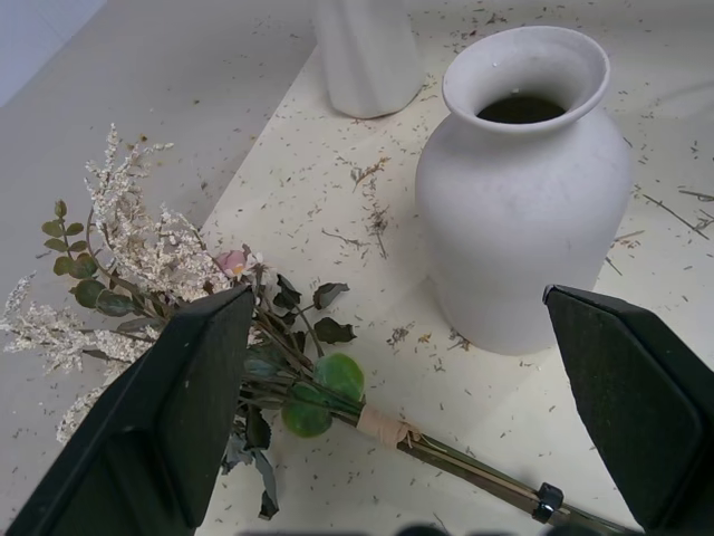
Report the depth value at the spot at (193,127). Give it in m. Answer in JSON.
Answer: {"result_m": 0.40}
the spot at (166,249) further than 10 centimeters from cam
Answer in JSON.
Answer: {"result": true}
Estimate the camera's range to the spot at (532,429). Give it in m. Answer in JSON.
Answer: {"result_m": 0.20}
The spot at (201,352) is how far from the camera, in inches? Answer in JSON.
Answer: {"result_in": 3}
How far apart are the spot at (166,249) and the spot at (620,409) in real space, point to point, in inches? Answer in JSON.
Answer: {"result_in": 8}
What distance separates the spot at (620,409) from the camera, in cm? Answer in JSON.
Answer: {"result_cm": 8}
